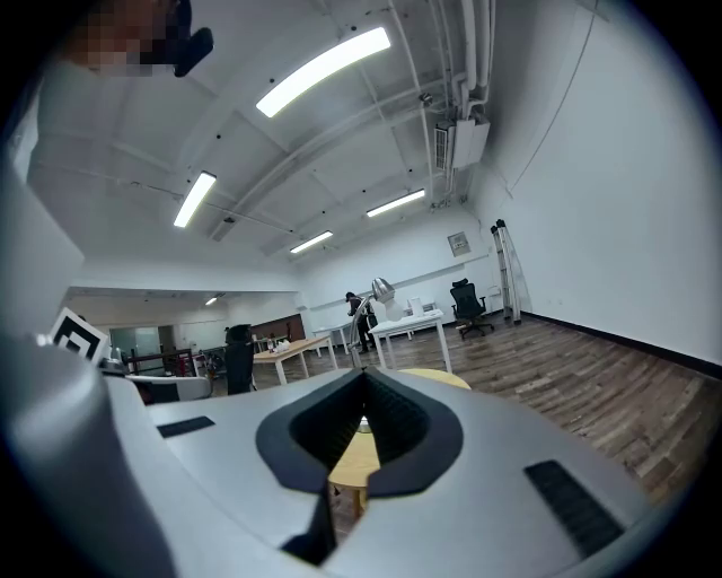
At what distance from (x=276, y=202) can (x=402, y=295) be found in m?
3.781

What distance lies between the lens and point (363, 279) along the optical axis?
500.5 cm

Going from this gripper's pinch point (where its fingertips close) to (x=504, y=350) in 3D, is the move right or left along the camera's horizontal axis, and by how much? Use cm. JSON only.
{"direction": "right", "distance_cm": 189.9}

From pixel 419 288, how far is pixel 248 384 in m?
4.132

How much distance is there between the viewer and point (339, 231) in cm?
476.0

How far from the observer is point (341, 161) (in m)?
2.603

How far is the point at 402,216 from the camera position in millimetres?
4425

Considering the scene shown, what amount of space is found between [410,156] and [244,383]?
158.26 inches

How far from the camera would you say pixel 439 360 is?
2287 mm

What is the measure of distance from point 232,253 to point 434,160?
509.6 centimetres

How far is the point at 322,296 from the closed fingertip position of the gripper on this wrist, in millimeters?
5655

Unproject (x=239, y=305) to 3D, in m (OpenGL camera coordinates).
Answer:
(-4.406, -0.795, -5.326)

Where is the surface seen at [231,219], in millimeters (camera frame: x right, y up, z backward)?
(-2102, 1027, -2256)

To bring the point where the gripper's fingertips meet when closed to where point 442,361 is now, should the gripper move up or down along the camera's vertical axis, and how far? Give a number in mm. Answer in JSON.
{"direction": "down", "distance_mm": 1085}

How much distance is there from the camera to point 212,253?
3262 millimetres

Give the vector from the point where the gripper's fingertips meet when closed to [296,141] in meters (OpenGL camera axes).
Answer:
(-0.991, 2.190, -1.927)

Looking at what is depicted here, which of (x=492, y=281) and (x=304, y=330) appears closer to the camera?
(x=492, y=281)

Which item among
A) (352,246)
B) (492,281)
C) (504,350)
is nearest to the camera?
(504,350)

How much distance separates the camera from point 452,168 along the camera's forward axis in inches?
105.18

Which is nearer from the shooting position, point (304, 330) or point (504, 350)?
point (504, 350)

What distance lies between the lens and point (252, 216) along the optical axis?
3287 mm

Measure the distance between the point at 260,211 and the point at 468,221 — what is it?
16.467 feet

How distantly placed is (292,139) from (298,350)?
3.036m

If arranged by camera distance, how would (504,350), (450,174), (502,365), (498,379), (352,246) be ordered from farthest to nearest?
1. (352,246)
2. (450,174)
3. (504,350)
4. (502,365)
5. (498,379)

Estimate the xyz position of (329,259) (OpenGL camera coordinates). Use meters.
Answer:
(-1.061, 0.797, -5.491)

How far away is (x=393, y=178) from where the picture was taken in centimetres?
323.8

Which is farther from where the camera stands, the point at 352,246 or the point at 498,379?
the point at 352,246
